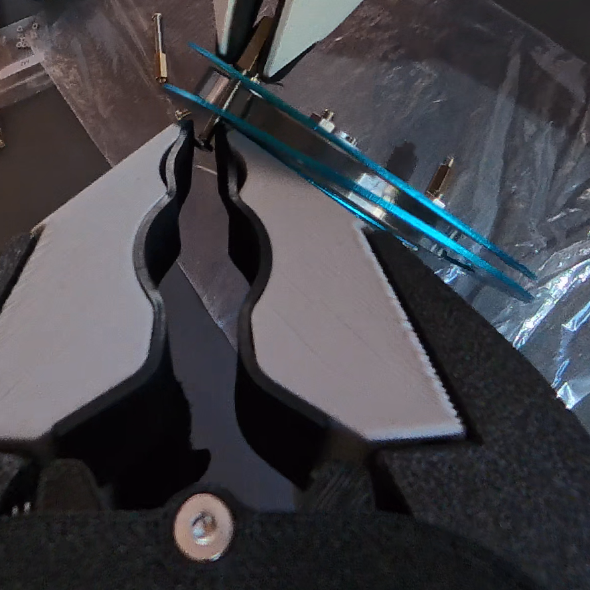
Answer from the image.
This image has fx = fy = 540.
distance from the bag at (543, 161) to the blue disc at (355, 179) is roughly 12.8 centimetres
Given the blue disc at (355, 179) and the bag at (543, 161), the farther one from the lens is the bag.
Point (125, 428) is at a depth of 7.2 centimetres.
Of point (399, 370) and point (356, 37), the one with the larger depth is point (356, 37).
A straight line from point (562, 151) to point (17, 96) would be 27.5 centimetres long.
